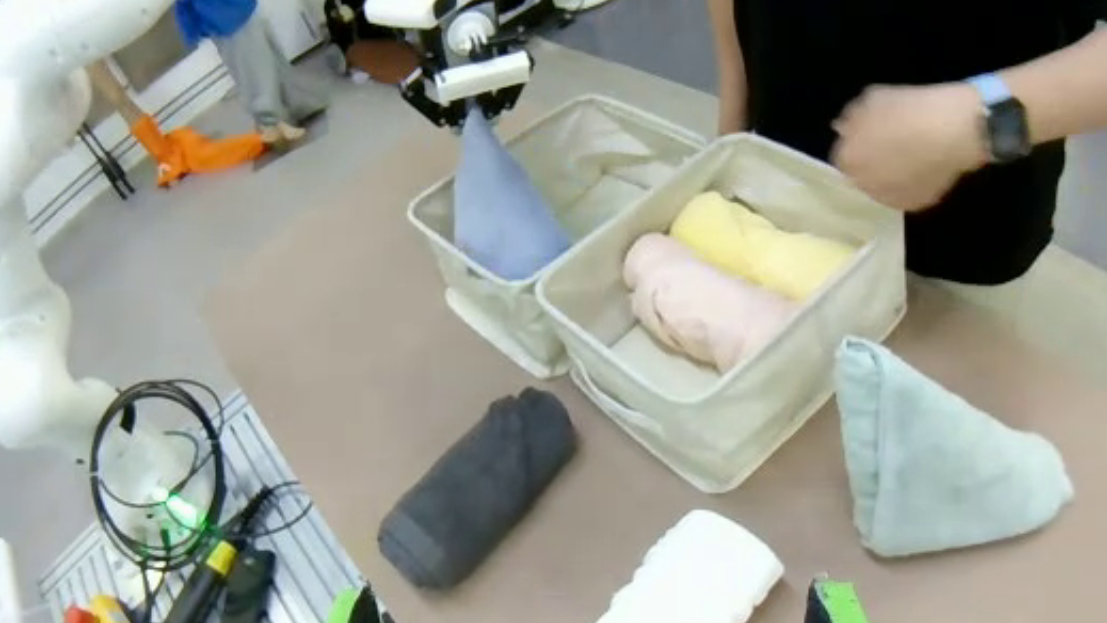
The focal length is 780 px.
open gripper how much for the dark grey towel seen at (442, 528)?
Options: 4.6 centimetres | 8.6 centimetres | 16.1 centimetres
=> 8.6 centimetres
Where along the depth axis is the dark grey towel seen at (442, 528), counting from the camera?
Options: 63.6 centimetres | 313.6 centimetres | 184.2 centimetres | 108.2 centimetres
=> 63.6 centimetres
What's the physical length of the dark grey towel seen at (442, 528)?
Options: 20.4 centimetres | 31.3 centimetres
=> 20.4 centimetres
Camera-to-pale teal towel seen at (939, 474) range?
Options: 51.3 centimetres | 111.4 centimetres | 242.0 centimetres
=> 51.3 centimetres
